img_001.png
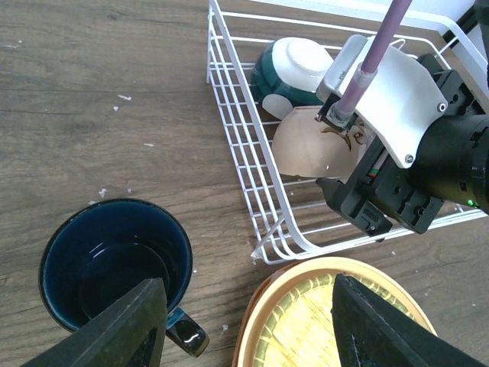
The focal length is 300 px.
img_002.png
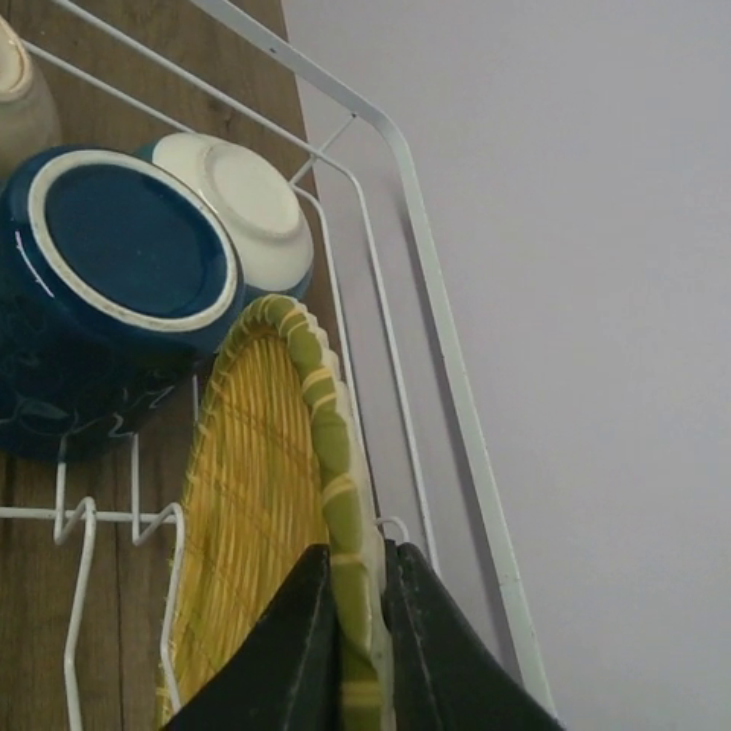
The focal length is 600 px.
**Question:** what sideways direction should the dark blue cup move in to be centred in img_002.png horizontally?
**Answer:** right

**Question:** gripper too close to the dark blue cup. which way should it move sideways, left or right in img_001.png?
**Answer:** right

